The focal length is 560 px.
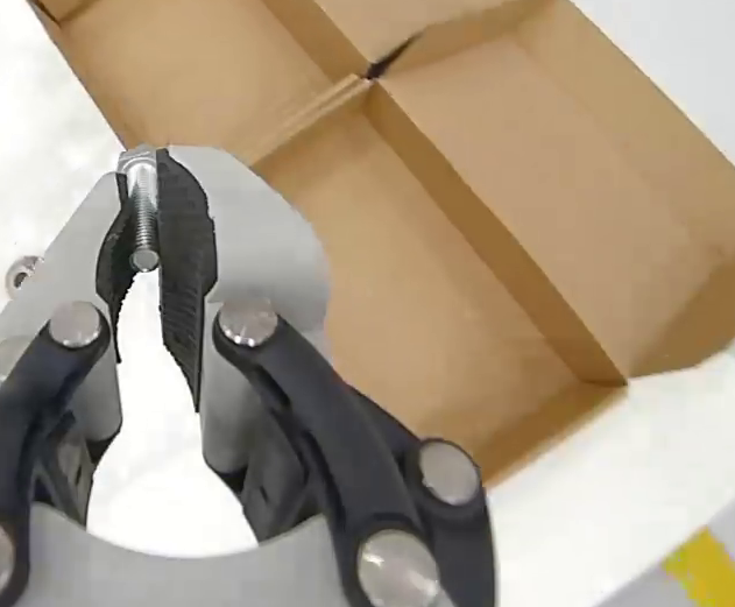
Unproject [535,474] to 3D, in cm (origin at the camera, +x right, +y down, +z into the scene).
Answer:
(13.0, 14.2, 55.5)

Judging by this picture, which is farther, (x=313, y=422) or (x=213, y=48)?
(x=213, y=48)

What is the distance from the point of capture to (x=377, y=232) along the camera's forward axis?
1.823 ft

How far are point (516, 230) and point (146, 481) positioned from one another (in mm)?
401

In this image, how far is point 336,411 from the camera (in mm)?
80

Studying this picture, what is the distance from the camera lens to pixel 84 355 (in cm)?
7.6

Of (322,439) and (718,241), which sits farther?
(718,241)

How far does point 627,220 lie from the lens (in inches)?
22.59

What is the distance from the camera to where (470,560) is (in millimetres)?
77

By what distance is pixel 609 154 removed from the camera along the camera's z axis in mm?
604

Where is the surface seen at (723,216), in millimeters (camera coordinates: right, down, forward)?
(325, -82, 613)

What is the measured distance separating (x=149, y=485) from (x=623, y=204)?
51.2 cm

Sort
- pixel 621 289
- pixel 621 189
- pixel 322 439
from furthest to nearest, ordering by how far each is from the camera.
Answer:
pixel 621 189 > pixel 621 289 > pixel 322 439

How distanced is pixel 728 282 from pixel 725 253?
52mm

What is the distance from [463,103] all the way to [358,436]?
1.627ft

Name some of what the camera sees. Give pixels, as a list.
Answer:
- silver bolt (140, 216)

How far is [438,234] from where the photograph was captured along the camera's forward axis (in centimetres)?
56.0

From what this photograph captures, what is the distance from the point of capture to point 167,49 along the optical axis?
547 mm
